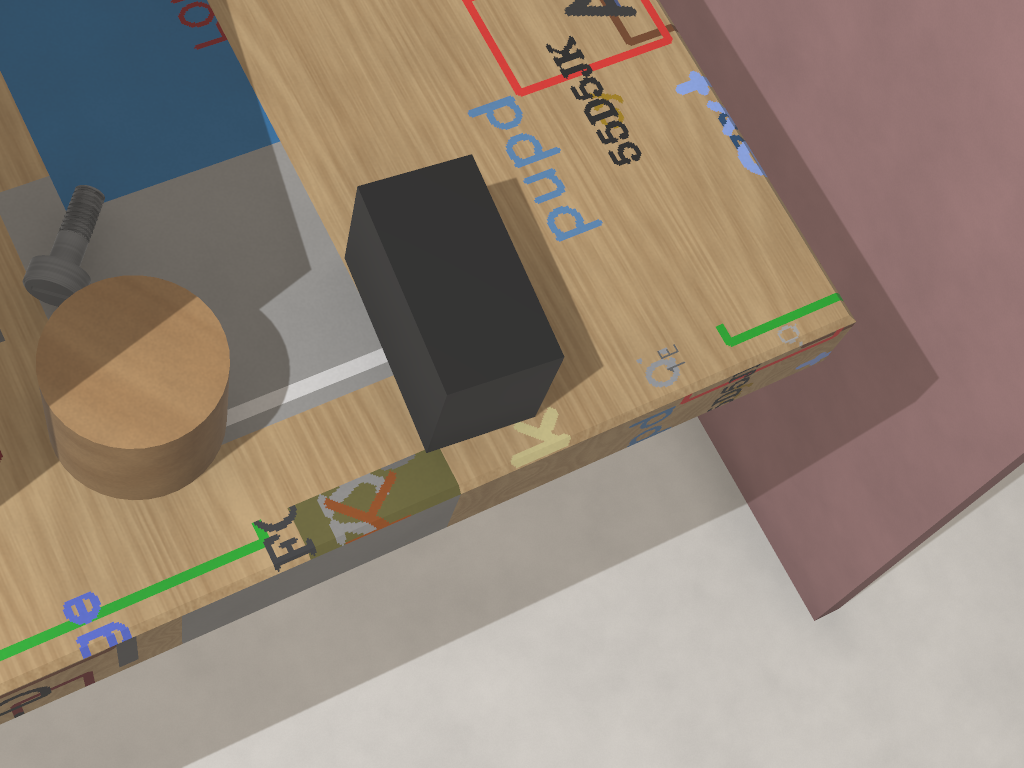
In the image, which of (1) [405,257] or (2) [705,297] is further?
(2) [705,297]

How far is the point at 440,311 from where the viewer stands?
400 mm

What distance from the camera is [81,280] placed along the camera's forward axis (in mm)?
415

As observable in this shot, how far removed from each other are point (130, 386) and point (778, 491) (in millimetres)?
760

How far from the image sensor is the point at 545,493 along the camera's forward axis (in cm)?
112.2

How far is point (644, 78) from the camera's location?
0.481 metres

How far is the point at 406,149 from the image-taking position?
1.506 ft

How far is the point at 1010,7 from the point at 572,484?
49.2 cm

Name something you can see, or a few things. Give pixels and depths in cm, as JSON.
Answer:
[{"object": "block", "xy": [450, 302], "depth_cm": 40.1}, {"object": "cylinder", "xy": [134, 386], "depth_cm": 38.3}]

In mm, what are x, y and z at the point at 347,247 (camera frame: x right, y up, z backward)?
(-42, 35, -436)

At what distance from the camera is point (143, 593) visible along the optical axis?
0.400m

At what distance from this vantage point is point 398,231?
40.6cm

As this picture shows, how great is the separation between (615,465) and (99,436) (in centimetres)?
77.9

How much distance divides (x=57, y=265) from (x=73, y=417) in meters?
0.051

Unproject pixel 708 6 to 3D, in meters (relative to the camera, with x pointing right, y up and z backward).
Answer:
(0.109, 0.209, -0.949)

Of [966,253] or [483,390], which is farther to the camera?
[966,253]

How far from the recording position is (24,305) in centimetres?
42.3

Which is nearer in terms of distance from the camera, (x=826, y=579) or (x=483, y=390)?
(x=483, y=390)
